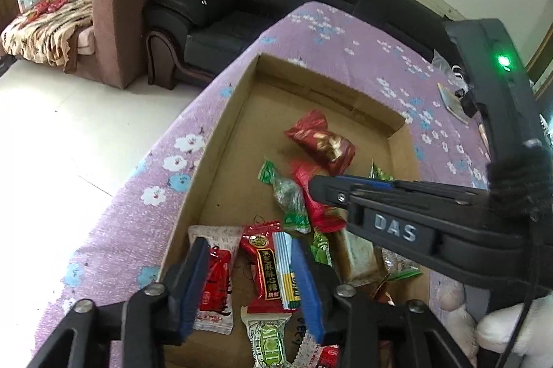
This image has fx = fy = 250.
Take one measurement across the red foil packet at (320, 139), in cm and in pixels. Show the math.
Real span ≈ 6.0 cm
Edges: (299, 120), (349, 164)
Apparent span = √((349 - 299)² + (164 - 120)²) = 67 px
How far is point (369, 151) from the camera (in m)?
0.256
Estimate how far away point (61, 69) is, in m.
1.145
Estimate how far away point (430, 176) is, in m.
0.269
